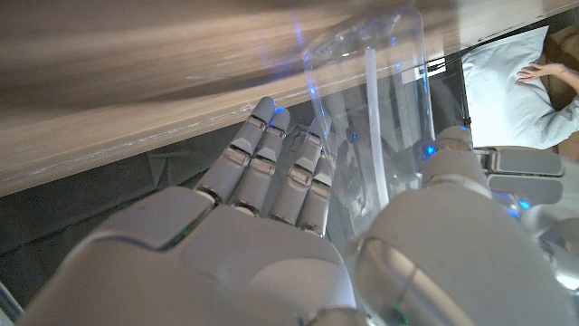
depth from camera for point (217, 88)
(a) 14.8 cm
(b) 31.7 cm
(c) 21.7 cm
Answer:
(a) 14.8 cm
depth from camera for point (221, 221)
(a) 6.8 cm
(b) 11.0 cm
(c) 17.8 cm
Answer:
(a) 6.8 cm
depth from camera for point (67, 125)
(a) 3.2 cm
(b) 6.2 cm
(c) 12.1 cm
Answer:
(c) 12.1 cm
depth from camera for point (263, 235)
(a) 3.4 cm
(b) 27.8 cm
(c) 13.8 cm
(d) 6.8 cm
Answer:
(d) 6.8 cm
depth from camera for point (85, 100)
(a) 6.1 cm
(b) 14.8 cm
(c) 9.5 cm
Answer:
(c) 9.5 cm
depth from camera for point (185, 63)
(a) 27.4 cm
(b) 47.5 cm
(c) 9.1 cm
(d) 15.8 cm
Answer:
(c) 9.1 cm
